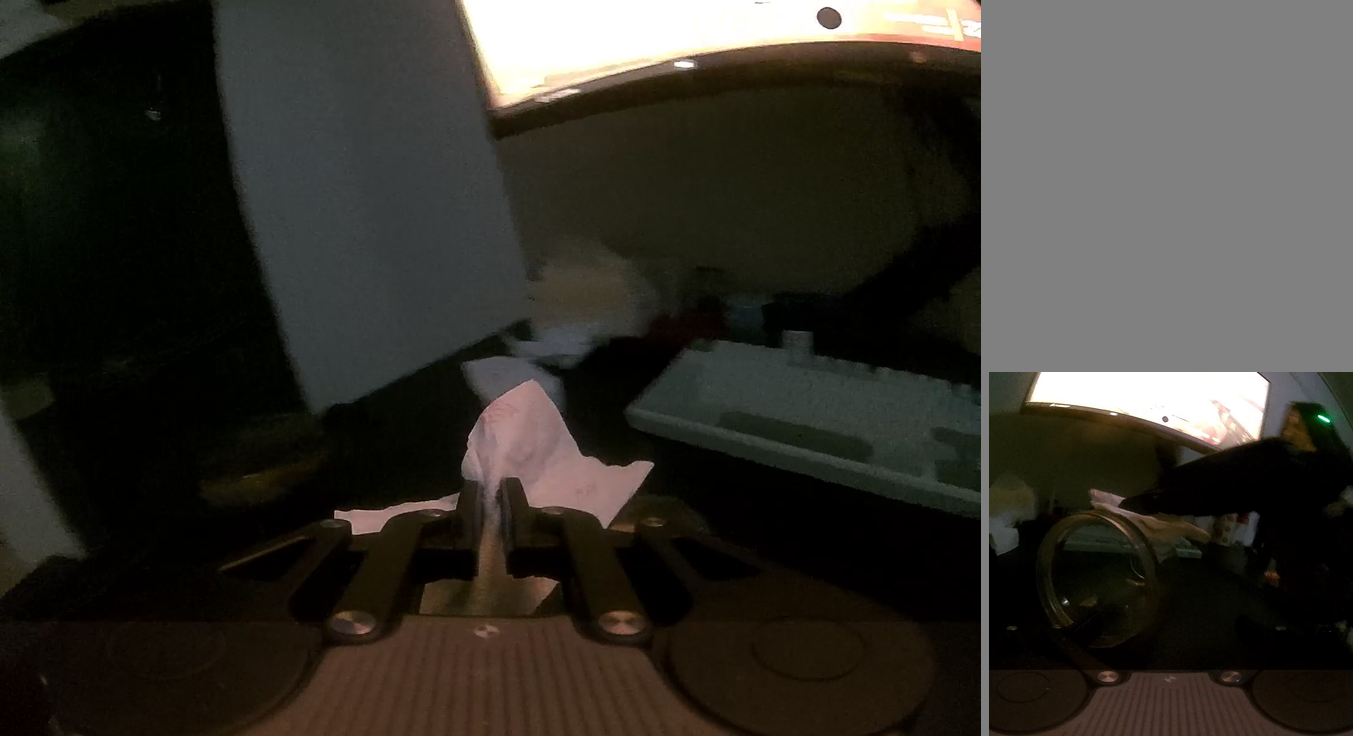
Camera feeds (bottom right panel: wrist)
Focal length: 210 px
For this image, determine the depth of the bright curved monitor @ (1150, 400). Close to 362 millimeters.
Depth of the desk @ (1200, 596) from the viewer? 290 millimeters, roughly.
How far into the scene is the pale keyboard @ (1188, 553), counting from the camera? 458 millimeters, roughly.
What depth does the camera see the spot at (1018, 510) at? The spot at (1018, 510) sits about 403 millimeters away.
what is distance of the spot at (1092, 467) to the camera It's roughly 591 millimeters from the lens.
What is the true 3D distance from the pale keyboard @ (1188, 553) to the bright curved monitor @ (1150, 400)? About 351 millimeters, straight-line.
So how far away from us is the spot at (1172, 718) in this picture? 40 millimeters.
